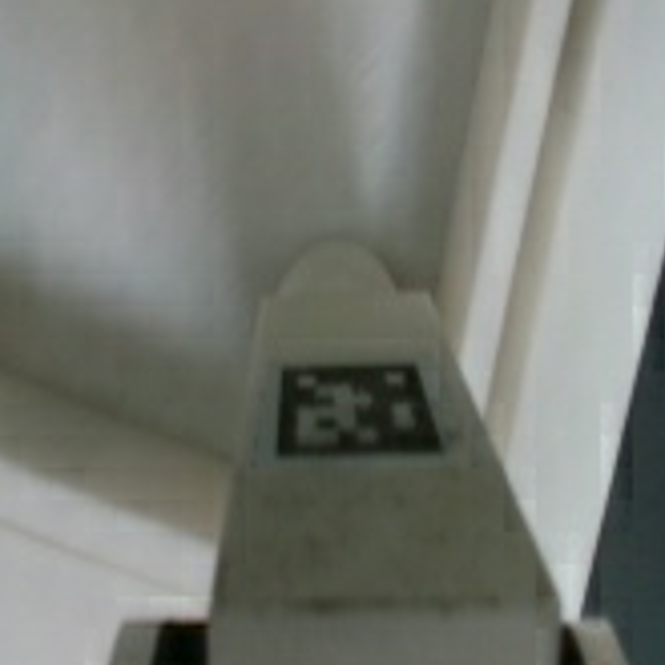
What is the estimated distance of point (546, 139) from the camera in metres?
0.115

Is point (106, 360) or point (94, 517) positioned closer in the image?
point (94, 517)

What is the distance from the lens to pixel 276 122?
13.6 centimetres

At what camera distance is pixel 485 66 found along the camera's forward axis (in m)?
0.134

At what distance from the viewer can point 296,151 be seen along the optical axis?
0.137 meters

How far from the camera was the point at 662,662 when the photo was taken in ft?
0.539

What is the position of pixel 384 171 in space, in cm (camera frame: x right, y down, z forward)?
(1.1, -2.0, 13.9)

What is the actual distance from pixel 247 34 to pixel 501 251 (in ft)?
0.190

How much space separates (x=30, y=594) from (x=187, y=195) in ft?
0.179

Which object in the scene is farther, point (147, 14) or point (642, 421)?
point (642, 421)

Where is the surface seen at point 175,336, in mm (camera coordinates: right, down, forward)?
(-35, 1, 141)

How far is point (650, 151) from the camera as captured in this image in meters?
0.116

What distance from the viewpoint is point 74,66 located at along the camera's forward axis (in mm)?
132

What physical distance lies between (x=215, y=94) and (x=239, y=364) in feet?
0.111

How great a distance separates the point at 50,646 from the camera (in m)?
0.123

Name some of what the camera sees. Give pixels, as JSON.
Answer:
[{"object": "leg", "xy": [364, 453]}]

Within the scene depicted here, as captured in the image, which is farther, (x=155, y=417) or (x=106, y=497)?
(x=155, y=417)
